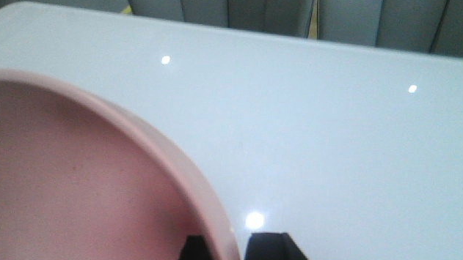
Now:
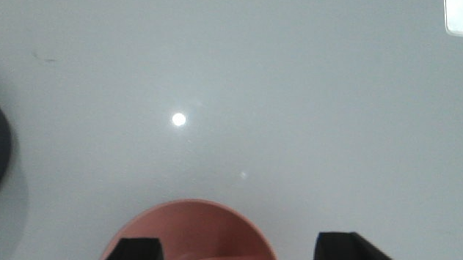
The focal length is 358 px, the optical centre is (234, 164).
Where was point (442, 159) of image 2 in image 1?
out of view
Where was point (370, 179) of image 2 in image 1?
out of view
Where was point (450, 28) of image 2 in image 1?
out of view
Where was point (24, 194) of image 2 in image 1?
out of view
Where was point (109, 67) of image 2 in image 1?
[237, 229]
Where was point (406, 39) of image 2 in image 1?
out of view
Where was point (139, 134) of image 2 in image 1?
out of view
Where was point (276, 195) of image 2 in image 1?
out of view
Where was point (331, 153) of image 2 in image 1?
out of view
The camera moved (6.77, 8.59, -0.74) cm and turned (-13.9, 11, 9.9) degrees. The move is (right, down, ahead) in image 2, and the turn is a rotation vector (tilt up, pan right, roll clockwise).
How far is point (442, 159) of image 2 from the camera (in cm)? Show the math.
Same point in image 1: out of view, so can't triangulate
Estimated depth ≈ 33.5 cm
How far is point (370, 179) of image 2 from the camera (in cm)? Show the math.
Same point in image 1: out of view, so can't triangulate
Estimated depth ≈ 33.0 cm
